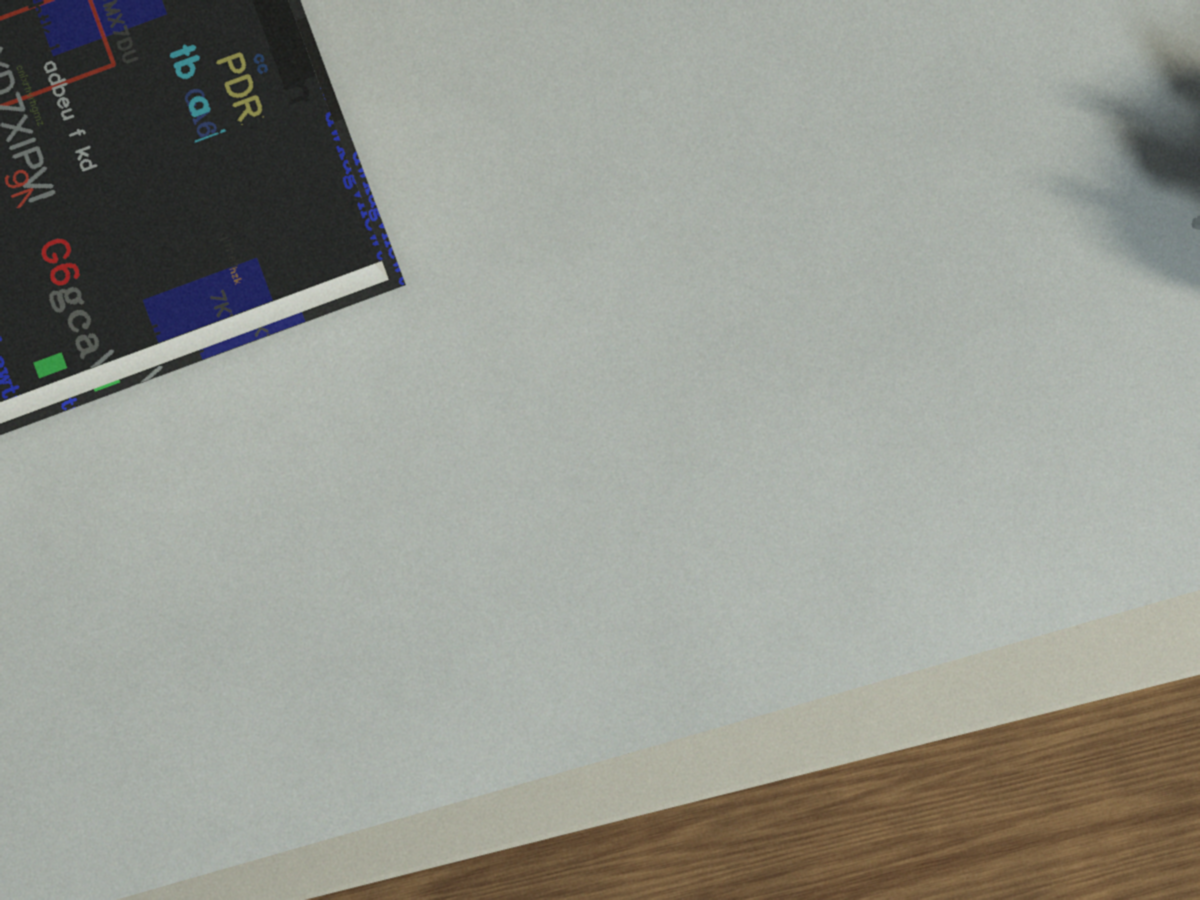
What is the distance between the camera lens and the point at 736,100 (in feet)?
1.161

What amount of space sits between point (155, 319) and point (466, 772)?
0.262 feet

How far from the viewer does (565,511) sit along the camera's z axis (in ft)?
1.157

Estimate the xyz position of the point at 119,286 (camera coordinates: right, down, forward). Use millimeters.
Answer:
(-61, -21, 317)

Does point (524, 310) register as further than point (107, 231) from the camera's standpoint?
Yes

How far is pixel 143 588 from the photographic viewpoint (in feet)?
1.156

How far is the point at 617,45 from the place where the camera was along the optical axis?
35.4 centimetres

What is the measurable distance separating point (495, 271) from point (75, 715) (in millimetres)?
85

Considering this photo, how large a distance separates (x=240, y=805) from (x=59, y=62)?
0.106 m

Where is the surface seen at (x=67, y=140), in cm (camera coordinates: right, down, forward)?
(-6.7, -3.9, 31.8)

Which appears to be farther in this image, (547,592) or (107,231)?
(547,592)

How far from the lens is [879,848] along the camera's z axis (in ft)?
5.801

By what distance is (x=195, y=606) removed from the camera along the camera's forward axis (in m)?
0.352

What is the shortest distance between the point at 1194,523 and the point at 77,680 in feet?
0.518

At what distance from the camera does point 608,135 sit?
0.354 metres

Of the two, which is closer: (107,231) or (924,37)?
(107,231)

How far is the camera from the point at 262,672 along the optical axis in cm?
35.2

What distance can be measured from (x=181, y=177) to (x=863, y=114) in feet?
0.321

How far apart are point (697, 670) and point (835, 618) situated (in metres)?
0.021

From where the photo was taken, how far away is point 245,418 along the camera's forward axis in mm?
353

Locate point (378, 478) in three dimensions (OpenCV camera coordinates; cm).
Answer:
(-3.1, 0.4, 35.3)
